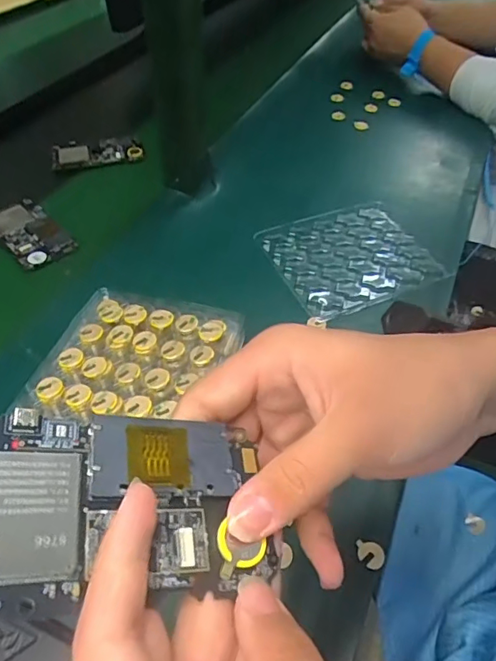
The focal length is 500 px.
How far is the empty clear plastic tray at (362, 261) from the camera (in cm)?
54.2
